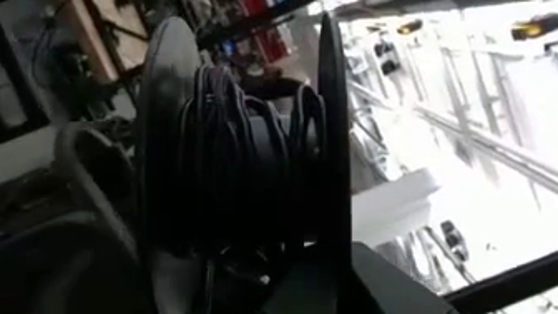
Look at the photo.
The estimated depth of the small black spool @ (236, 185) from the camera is one hundred eighteen millimetres.
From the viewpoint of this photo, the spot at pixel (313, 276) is eighty-five millimetres away.
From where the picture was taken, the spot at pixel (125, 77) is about two thousand one hundred twenty-nine millimetres away.
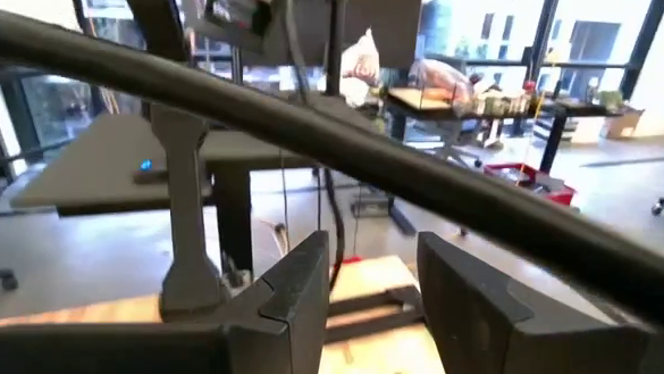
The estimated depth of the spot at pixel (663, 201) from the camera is two thousand seven hundred forty-six millimetres.
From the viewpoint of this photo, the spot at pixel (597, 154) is three thousand eight hundred sixty millimetres away.
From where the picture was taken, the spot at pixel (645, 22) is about three thousand seven hundred seventy-six millimetres away.
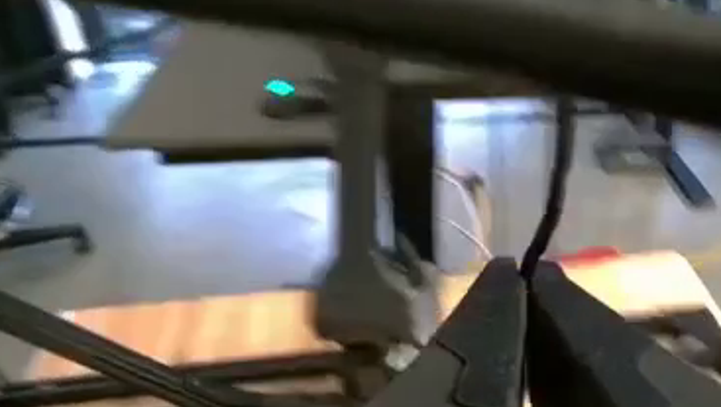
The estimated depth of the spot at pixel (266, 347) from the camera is seven hundred twenty-two millimetres.
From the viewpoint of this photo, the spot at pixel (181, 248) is two thousand one hundred forty-five millimetres away.
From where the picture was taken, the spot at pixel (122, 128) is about eight hundred eighty-two millimetres away.
